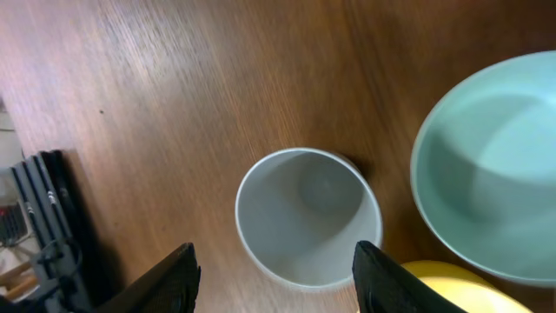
Operator: Depth of the teal bowl near 486,165 from the viewer, in inches?
Robot: 7.5 in.
Operator: Is the spot at 77,108 less than 10 in from the camera?
Robot: No.
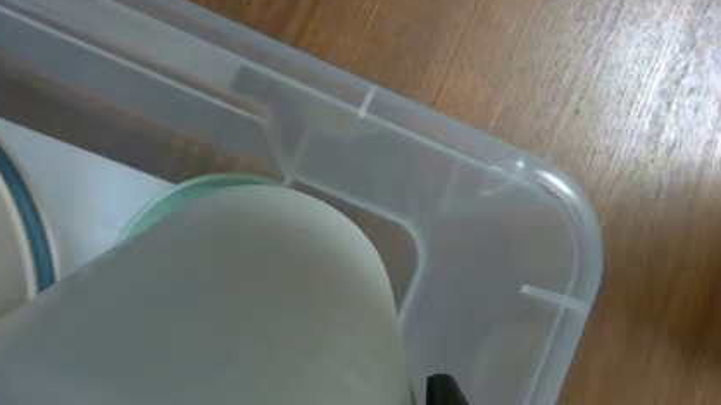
Operator: Depth of the spot at 75,73 from the viewer, in inches?
Robot: 10.4 in.
Operator: Is the spot at 6,218 less than 20 in from the camera?
Robot: Yes.
